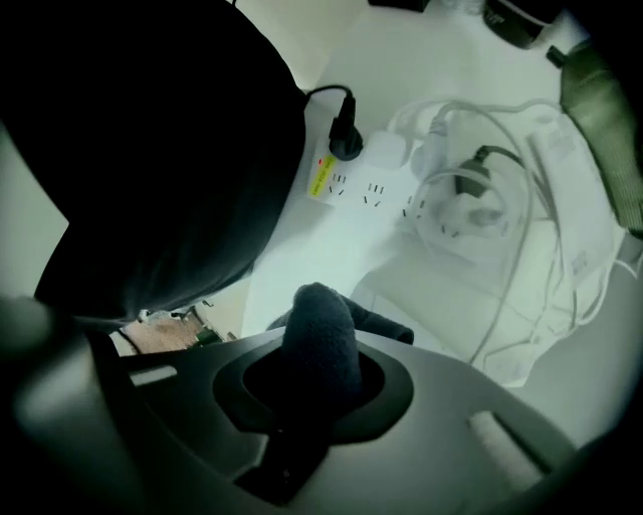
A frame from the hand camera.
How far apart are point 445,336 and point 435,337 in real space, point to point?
Around 1.6 centimetres.
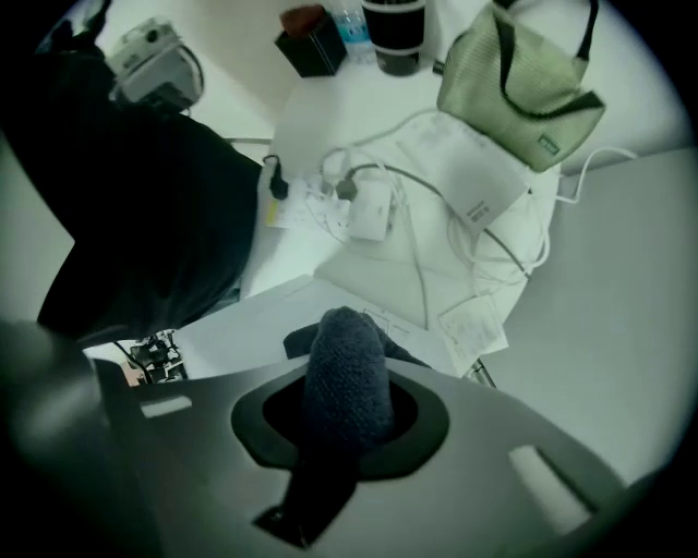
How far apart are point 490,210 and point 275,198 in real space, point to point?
Around 36.4 centimetres.
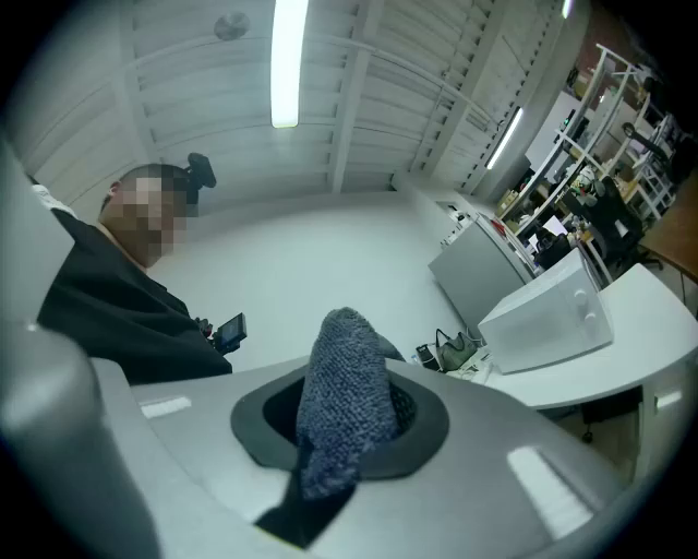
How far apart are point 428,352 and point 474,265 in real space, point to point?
Around 61.6 centimetres.
